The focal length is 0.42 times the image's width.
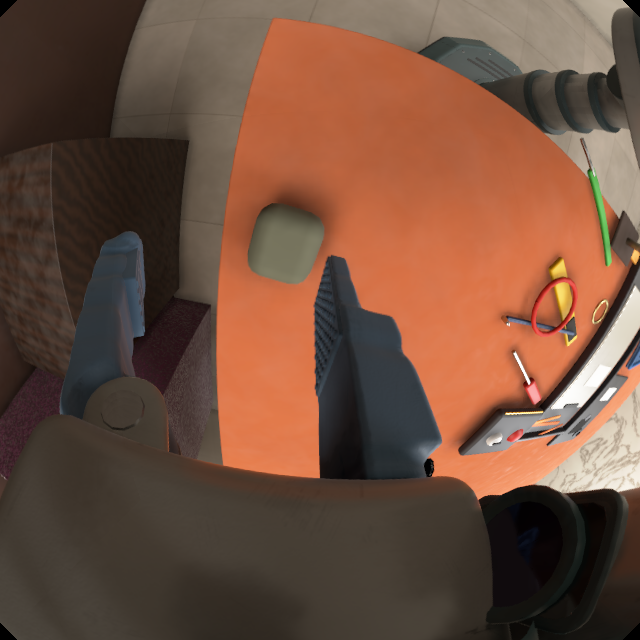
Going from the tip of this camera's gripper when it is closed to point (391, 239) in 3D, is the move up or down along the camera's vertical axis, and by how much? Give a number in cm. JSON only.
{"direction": "up", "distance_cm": 4.8}

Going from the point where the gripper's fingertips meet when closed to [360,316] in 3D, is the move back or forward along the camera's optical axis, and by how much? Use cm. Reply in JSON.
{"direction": "back", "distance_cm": 5.8}

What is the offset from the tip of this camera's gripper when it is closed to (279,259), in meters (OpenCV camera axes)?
(-0.029, -0.022, 0.042)

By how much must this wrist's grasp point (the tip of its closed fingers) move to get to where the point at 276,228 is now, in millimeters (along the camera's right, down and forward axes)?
(-29, -41, 29)

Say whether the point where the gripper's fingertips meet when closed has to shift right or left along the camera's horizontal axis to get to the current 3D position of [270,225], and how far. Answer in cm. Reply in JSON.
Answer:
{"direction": "left", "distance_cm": 3.4}

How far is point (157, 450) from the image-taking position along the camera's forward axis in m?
0.032

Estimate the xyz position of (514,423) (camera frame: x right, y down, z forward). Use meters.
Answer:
(0.345, 0.184, 0.358)

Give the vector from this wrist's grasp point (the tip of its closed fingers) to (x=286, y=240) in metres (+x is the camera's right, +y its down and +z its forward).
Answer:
(-0.023, -0.034, 0.035)

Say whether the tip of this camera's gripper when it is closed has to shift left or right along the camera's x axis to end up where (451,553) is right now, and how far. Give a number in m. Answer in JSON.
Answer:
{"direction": "right", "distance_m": 0.019}

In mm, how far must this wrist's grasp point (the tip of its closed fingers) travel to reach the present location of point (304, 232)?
52

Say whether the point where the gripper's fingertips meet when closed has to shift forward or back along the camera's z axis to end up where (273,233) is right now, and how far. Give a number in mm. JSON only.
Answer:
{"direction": "forward", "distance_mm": 31}

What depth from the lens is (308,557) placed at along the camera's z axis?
0.023m

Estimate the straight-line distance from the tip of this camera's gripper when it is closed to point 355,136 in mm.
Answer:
123

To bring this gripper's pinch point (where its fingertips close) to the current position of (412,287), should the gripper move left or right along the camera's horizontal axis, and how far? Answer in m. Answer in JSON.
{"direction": "right", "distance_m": 0.088}

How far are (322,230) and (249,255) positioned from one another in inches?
2.24

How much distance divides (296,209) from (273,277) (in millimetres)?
54

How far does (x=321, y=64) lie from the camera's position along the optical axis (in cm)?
13.2

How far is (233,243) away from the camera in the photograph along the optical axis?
8.36 inches

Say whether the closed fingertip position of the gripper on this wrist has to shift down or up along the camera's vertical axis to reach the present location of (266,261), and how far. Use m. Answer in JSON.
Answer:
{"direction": "up", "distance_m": 0.021}

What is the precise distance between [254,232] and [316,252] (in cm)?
4.8
